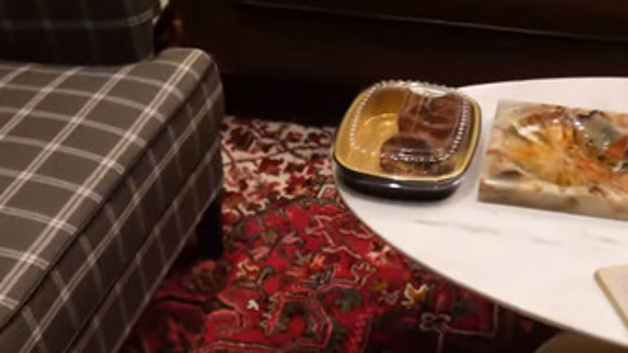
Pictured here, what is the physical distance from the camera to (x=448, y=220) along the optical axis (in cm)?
126

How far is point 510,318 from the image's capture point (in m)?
1.75

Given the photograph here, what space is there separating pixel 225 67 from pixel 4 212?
0.96 m

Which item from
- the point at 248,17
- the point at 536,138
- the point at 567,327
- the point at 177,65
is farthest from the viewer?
the point at 248,17

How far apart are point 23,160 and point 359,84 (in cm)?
92

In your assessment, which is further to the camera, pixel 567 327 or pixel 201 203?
pixel 201 203

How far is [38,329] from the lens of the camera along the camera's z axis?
125 centimetres

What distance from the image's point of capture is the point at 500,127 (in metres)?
1.37

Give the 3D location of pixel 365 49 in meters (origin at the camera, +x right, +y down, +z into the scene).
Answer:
(0.11, -0.26, 2.11)

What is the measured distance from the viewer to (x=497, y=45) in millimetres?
2033

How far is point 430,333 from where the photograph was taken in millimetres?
1724

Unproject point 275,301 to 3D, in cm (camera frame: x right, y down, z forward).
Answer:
(-7, 22, 181)

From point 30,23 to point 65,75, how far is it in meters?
0.11

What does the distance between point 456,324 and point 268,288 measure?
34 cm

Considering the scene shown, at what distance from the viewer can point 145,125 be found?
1.52m

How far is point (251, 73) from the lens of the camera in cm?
224

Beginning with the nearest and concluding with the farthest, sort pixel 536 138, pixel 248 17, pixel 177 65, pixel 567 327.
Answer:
pixel 567 327 < pixel 536 138 < pixel 177 65 < pixel 248 17

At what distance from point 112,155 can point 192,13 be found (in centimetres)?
79

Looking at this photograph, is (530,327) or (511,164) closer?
(511,164)

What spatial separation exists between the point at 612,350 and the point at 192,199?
0.72 m

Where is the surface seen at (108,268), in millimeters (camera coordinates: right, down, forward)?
(-274, 125, 1404)

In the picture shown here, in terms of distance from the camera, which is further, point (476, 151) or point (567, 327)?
point (476, 151)

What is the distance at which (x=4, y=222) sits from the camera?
4.35ft
